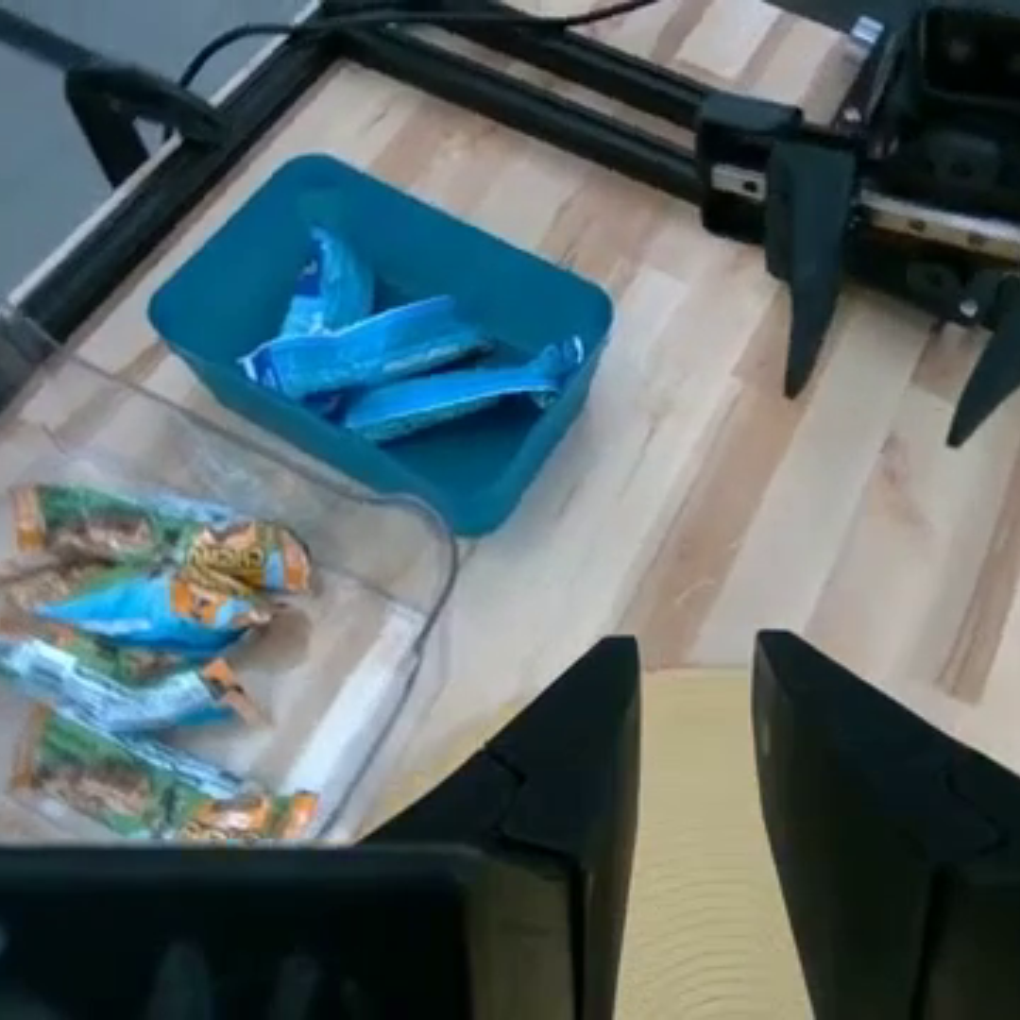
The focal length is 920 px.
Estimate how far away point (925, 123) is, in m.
0.299
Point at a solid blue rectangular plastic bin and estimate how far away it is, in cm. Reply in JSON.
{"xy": [463, 466], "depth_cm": 45.6}
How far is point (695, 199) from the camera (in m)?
0.538
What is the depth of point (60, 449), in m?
0.449
